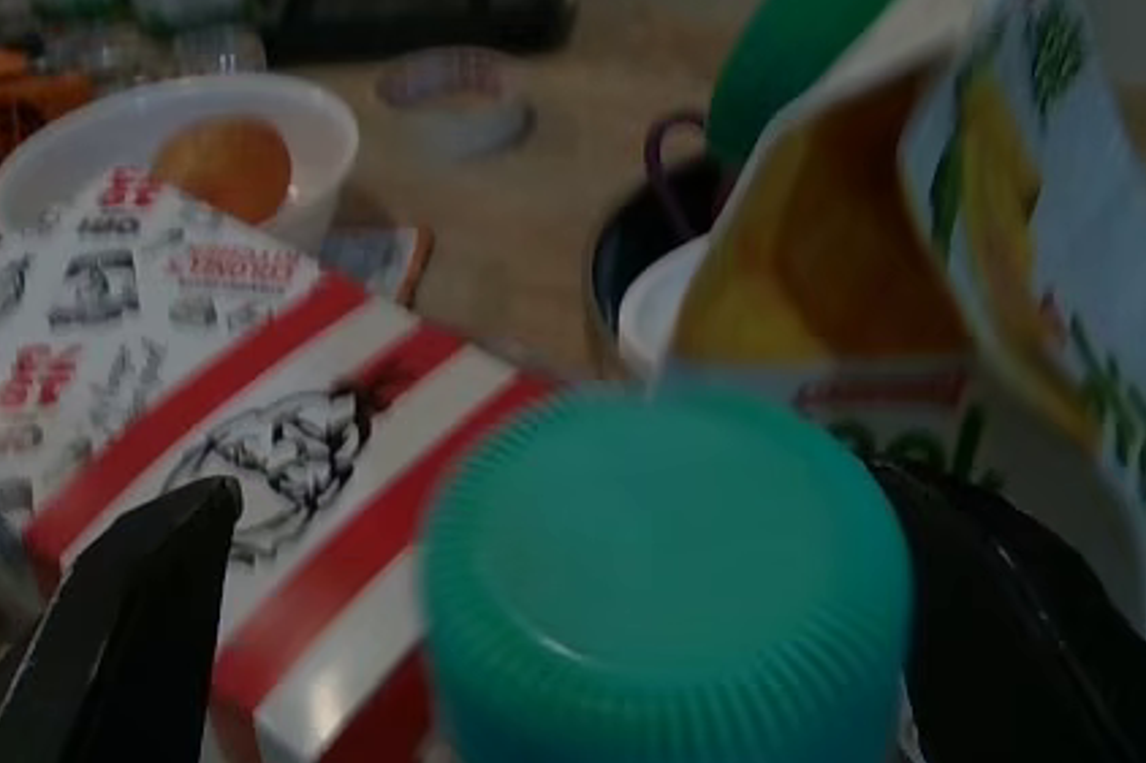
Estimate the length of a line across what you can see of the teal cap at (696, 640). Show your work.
True size ≈ 3.5 cm
Edges: (427, 640), (905, 640)
Size in pixels = 905 − 427 = 478 px
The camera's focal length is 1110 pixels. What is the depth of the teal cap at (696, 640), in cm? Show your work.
Depth = focal length × true size / size in pixels = 1110 × 3.5 / 478 = 8.1 cm
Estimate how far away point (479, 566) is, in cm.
8.4
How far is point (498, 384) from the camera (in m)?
0.274
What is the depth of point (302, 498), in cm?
24.8
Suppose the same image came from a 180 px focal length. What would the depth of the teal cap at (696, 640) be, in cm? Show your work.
Depth = focal length × true size / size in pixels = 180 × 3.5 / 478 = 1.3 cm
